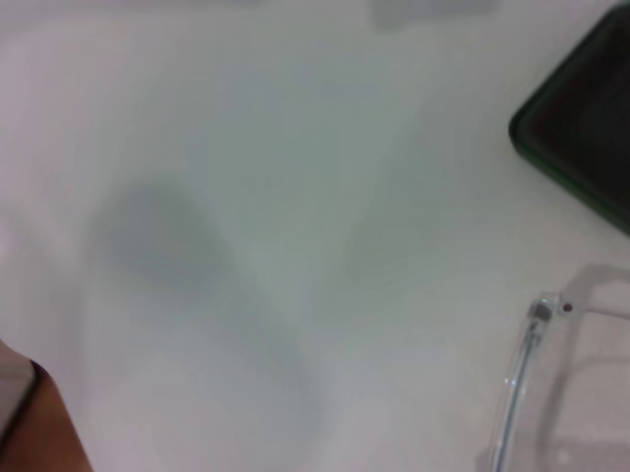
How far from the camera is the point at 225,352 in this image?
279 mm

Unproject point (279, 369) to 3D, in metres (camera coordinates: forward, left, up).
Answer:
(0.265, 0.019, -0.059)

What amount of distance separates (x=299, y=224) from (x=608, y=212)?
12.9cm

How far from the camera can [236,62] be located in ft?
1.056

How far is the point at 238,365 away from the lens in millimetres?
274

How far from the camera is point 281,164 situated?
11.49 inches

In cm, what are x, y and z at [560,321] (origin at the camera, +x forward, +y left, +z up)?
(22.1, -8.8, -3.1)

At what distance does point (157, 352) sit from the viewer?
29.6 cm

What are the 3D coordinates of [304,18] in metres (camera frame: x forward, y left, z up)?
(0.308, 0.009, 0.113)

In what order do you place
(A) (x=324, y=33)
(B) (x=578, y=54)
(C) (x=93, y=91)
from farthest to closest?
(C) (x=93, y=91) → (A) (x=324, y=33) → (B) (x=578, y=54)

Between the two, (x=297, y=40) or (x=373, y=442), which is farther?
(x=297, y=40)

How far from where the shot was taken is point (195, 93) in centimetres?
32.9

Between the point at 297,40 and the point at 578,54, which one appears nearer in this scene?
the point at 578,54

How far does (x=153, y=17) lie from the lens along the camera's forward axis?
1.189 ft

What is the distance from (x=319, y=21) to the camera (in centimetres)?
30.4

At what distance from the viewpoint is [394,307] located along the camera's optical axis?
249mm

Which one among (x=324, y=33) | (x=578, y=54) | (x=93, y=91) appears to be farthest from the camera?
(x=93, y=91)

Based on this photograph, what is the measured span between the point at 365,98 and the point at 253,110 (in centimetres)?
6.3

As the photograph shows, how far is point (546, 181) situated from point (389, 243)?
0.067m

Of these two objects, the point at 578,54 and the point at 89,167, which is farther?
the point at 89,167

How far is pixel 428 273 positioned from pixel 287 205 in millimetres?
78

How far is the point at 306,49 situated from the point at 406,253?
12.2cm

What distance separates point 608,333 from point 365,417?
97 mm
